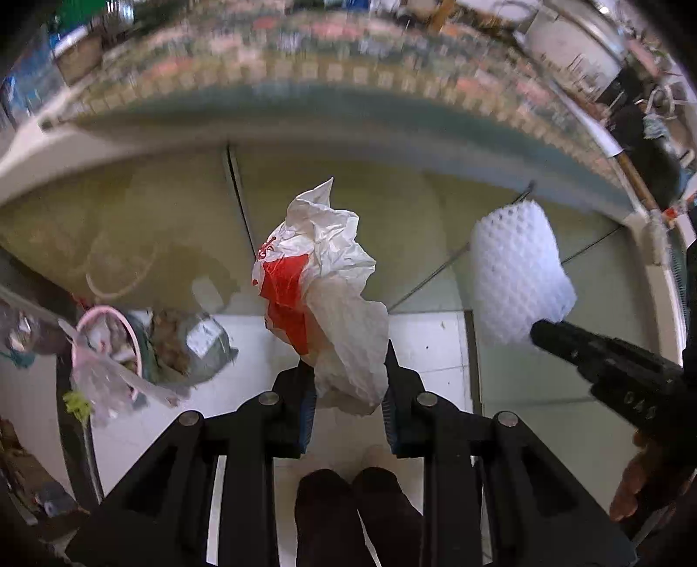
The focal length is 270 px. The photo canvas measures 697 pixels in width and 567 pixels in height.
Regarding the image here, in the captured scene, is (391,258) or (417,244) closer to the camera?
(417,244)

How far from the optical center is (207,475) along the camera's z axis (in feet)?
0.169

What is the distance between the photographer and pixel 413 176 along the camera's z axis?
0.250 metres

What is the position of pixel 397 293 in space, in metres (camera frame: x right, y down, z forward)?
(0.119, 0.030, 0.652)

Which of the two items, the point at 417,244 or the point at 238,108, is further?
the point at 417,244

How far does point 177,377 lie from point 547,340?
0.864m

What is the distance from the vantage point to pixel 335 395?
0.277ft

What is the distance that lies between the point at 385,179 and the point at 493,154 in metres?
0.110

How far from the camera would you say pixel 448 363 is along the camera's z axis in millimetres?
904

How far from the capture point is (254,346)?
0.806m

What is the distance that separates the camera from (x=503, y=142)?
173mm

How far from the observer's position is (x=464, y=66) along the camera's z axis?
0.201m

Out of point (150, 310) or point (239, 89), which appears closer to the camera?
point (239, 89)

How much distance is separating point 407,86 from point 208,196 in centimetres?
22.5

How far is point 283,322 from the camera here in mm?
93

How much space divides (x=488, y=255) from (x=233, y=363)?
2.675ft

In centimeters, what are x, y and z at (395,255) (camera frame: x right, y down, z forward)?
(7.7, -4.2, 43.7)

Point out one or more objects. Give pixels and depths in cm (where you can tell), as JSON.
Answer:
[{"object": "floral cloth", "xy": [349, 66], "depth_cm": 14.7}, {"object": "white rice cooker", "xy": [571, 48]}, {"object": "pink-rimmed waste bin", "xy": [118, 345]}]
